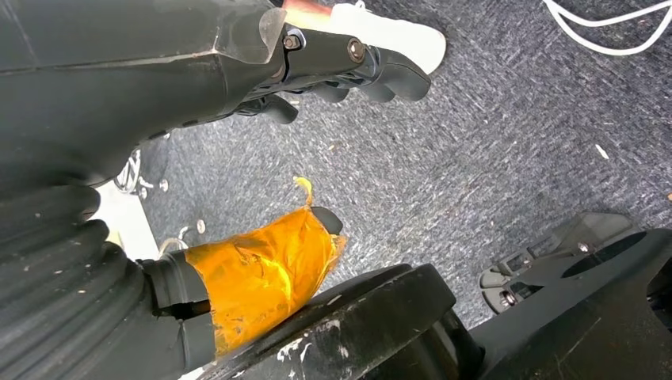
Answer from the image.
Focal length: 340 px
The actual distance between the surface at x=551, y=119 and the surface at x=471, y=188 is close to 16 centimeters.
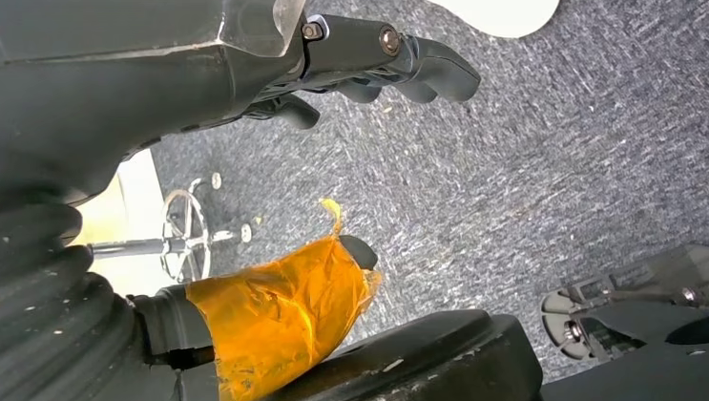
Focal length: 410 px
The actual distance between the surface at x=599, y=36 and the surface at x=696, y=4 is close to 10 centimeters.
